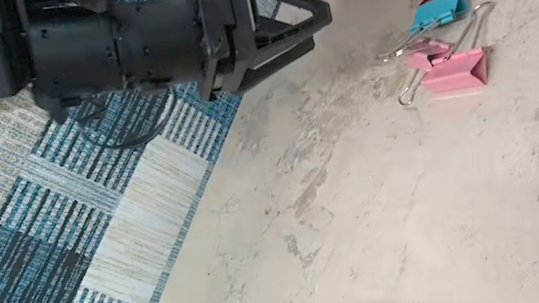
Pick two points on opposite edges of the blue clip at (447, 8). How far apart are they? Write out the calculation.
Actual span ≈ 5.2 cm
Edges: (412, 24), (467, 0)
Span in pixels = √((467 - 412)² + (24 - 0)²) = 60 px
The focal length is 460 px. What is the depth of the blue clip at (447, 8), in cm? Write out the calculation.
Distance from the camera = focal length · actual span / span in pixels = 460 · 5.2 / 60 = 39.9 cm
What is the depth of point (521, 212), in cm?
28.2
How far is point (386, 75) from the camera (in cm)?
47.0
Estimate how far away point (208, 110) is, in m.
0.837
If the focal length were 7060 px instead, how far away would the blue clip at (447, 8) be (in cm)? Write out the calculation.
Distance from the camera = focal length · actual span / span in pixels = 7060 · 5.2 / 60 = 611.9 cm
